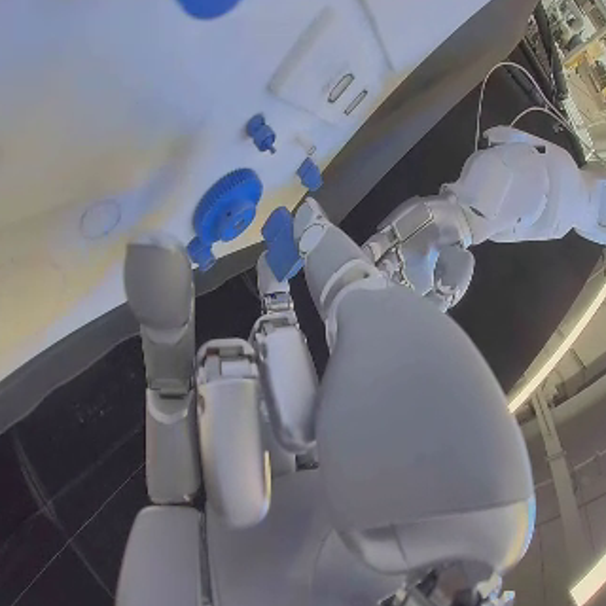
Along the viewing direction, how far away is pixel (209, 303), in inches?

Around 28.9 inches.

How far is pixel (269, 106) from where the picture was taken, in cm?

Around 14.4 centimetres.

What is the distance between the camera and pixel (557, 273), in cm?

Around 86.7 centimetres.

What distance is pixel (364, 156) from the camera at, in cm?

Around 36.7 centimetres.

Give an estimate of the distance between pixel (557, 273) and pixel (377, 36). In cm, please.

Around 142.5 centimetres.

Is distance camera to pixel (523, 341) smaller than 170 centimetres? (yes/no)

Yes.

